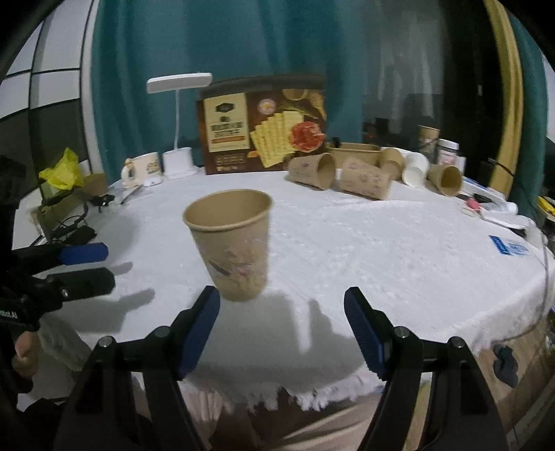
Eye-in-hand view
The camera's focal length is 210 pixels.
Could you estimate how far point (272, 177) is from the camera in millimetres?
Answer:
504 mm
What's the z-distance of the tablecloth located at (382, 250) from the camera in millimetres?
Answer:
241 mm
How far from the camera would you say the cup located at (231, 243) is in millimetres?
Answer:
151 mm
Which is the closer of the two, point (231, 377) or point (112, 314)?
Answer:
point (231, 377)
